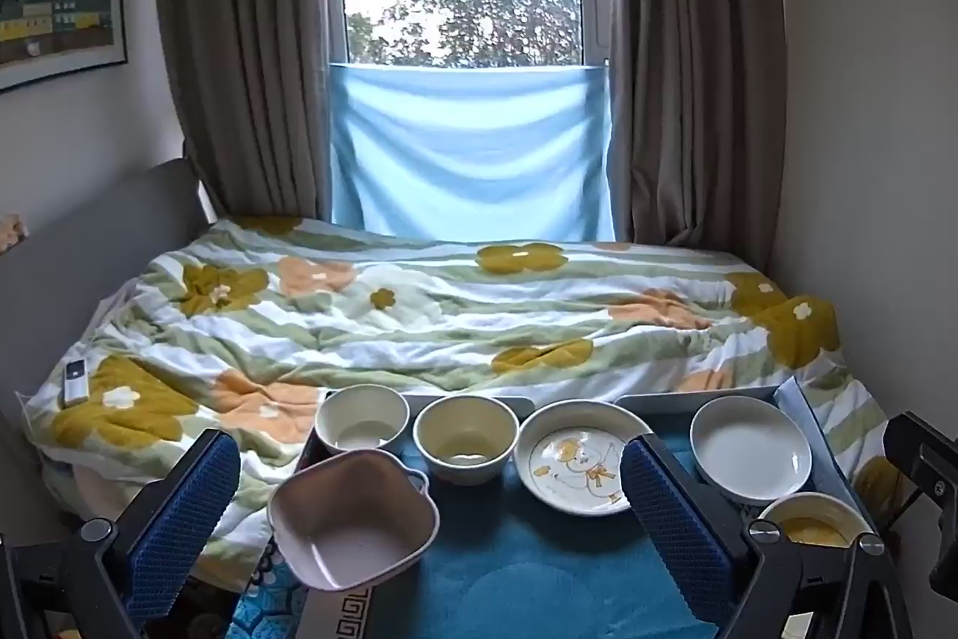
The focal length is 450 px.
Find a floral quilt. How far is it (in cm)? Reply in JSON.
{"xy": [432, 327], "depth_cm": 106.7}
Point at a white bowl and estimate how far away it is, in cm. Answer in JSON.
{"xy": [360, 421], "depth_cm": 54.0}
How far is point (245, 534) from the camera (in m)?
0.606
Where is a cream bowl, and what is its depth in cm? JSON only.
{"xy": [465, 439], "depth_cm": 51.6}
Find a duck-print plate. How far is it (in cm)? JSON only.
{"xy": [583, 468], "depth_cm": 47.8}
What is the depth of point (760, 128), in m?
1.131
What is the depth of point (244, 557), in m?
0.583
